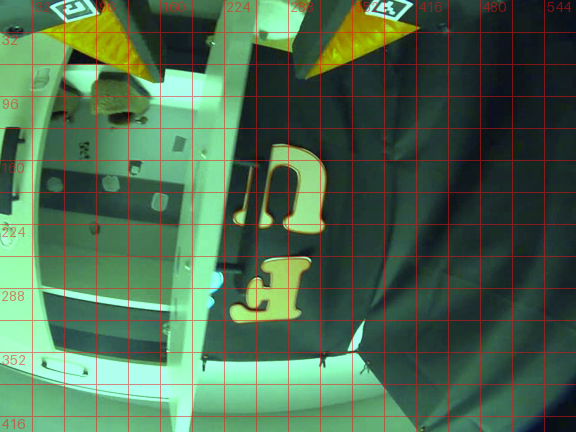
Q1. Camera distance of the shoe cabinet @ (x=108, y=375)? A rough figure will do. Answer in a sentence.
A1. It's about 39 centimeters away.

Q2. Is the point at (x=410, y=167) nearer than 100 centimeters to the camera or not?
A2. yes

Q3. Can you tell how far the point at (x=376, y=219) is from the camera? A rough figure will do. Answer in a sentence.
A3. Its depth is about 94 centimeters.

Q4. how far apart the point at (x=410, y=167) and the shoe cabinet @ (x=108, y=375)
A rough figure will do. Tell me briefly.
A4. Just about 106 centimeters.

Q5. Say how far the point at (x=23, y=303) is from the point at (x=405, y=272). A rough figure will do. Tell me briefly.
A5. 102 centimeters

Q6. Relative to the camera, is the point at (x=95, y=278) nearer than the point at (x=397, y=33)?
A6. no

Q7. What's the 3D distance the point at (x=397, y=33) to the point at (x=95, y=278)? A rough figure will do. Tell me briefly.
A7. 60 centimeters

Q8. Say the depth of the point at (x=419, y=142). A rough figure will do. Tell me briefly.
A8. 82 centimeters, roughly.

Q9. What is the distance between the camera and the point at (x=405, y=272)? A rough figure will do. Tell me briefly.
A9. Estimated at 86 centimeters.

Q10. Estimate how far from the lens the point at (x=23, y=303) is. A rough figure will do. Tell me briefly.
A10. About 29 centimeters from the camera.

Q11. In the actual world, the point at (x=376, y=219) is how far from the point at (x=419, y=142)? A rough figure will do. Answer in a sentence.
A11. My estimate is 33 centimeters.

